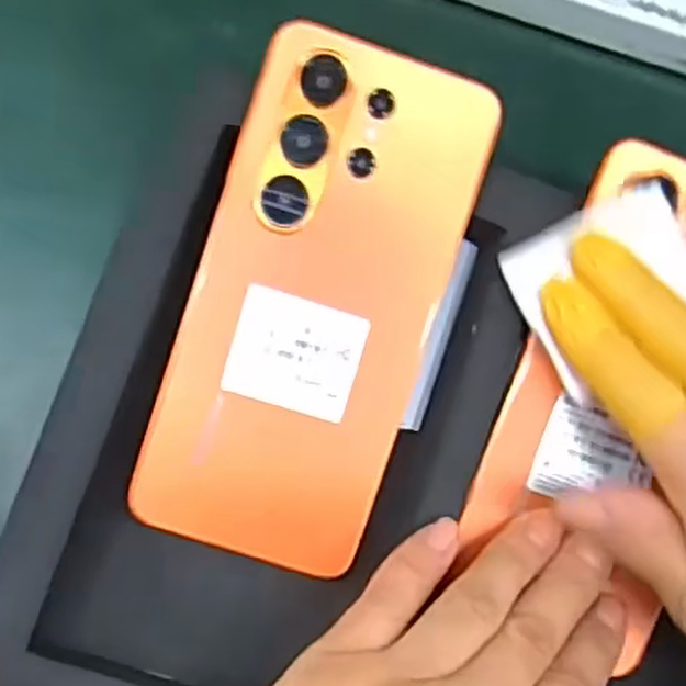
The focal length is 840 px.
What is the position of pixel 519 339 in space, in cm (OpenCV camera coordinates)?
(5.9, 0.0, 28.2)

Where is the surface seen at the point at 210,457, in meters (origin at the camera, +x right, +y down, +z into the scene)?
(-0.044, 0.038, 0.270)

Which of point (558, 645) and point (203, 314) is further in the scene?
point (203, 314)

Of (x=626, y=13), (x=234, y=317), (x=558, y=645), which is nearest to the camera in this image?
(x=558, y=645)

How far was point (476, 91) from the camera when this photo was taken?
0.281m

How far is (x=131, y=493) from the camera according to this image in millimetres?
266

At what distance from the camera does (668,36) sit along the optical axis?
1.069ft

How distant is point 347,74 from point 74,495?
160 millimetres

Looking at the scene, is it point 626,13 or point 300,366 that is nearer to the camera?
point 300,366

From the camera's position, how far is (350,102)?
0.279m

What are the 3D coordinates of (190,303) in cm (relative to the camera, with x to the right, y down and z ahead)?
(-5.0, -1.2, 27.3)

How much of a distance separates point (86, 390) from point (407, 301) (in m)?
0.108

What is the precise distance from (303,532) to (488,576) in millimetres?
62

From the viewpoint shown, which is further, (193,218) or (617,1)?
(617,1)

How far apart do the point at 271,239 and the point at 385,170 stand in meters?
0.043

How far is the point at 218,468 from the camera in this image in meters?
0.271

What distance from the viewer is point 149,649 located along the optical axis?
0.263 meters

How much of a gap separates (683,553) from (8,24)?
300 millimetres

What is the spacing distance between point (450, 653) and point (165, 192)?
0.558ft

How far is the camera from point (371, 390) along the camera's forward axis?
0.277 m

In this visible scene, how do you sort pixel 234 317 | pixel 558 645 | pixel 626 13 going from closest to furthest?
1. pixel 558 645
2. pixel 234 317
3. pixel 626 13

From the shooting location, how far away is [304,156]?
0.909ft

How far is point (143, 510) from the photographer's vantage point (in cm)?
26.4
